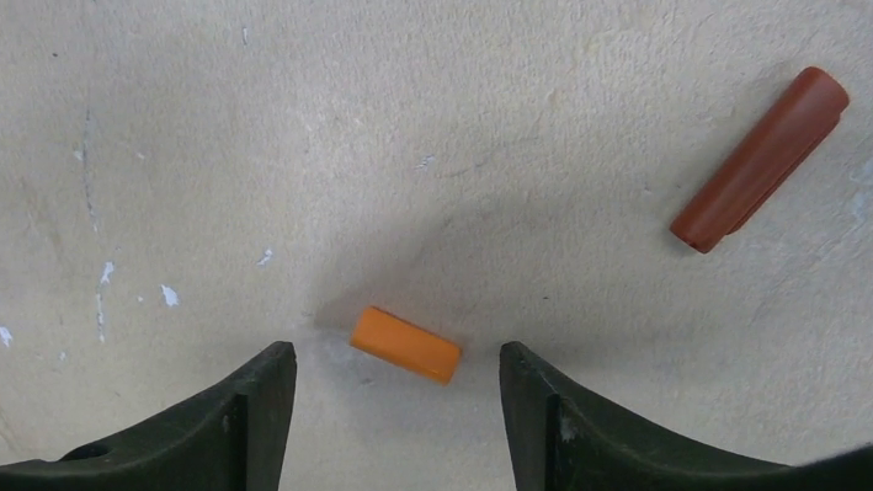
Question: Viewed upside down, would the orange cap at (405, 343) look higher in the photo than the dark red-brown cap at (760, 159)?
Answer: yes

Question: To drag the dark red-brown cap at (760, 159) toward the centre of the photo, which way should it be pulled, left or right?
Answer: left

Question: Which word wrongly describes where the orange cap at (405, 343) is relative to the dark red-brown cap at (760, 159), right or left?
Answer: right

